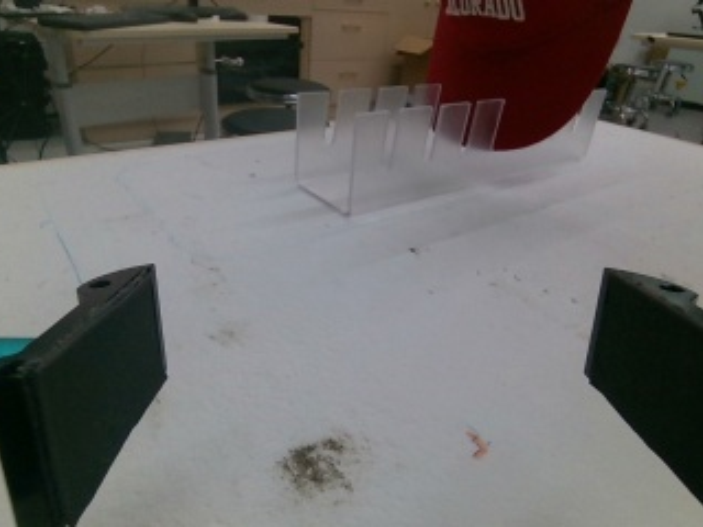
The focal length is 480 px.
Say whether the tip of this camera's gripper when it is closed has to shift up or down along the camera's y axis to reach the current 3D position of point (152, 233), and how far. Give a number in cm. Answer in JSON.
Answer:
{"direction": "up", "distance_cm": 2.5}

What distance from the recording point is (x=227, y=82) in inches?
98.27

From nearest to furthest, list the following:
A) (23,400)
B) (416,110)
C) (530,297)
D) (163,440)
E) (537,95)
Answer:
(23,400) < (163,440) < (530,297) < (416,110) < (537,95)

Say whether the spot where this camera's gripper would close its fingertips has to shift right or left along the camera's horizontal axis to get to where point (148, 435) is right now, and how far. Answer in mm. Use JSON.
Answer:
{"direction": "left", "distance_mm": 72}

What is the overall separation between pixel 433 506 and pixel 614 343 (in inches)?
3.05

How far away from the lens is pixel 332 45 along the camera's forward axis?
2.904 metres

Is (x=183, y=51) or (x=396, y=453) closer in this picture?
(x=396, y=453)

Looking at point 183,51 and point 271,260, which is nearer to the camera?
point 271,260

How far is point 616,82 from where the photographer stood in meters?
3.367

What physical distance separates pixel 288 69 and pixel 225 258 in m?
2.778

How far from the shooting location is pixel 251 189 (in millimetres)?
348

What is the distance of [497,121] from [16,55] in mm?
2512

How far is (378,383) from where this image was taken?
7.41 inches

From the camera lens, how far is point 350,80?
10.128 feet

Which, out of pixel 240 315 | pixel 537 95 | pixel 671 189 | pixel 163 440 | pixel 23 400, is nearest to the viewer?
pixel 23 400

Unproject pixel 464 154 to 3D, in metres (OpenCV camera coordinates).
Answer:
(0.085, -0.082, 0.364)

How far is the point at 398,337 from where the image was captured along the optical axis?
0.215m

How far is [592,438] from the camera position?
174mm

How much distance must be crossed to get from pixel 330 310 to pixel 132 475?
110 mm

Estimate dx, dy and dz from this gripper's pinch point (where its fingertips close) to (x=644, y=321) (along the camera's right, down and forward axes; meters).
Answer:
(0.051, 0.003, -0.022)

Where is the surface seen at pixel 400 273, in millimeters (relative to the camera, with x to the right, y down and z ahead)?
(27, 5, 263)

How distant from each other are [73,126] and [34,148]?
0.780 metres

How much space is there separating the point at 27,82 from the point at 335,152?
2.458 metres

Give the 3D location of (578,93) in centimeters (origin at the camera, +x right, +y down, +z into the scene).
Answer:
(17.7, -13.3, 37.9)

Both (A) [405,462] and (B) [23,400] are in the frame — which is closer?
(B) [23,400]

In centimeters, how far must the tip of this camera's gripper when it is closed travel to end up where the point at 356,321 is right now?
10.9

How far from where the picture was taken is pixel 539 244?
30.8 cm
